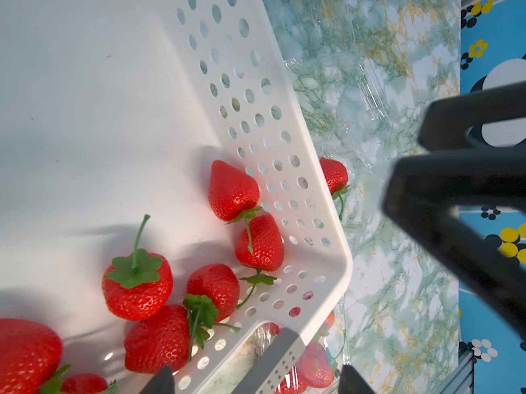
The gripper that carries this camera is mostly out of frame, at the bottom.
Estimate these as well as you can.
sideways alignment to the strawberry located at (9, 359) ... Left 11.7 centimeters.
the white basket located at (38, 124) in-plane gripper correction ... Left 12.0 centimeters, up 6.8 centimeters.
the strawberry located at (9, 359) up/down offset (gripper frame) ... Down 2.4 centimeters.
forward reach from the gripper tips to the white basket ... 9.8 centimeters.
